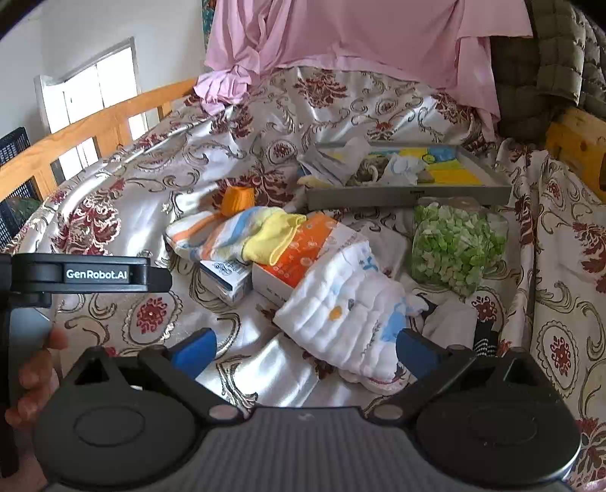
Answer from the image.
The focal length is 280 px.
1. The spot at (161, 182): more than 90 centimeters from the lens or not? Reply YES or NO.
NO
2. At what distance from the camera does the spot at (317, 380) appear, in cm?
The range from the camera to the spot at (317, 380) is 24.4 centimeters.
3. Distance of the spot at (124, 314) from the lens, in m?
Looking through the camera, the spot at (124, 314) is about 0.260 meters away.
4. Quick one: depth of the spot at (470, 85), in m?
Seen from the camera, the spot at (470, 85) lies at a depth of 0.585 meters.
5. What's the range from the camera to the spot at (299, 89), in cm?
Looking through the camera, the spot at (299, 89) is about 67.9 centimeters away.
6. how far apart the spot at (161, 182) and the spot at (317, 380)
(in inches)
Measured in 3D, the distance from the spot at (161, 182) to the spot at (317, 380) is 14.9 inches.
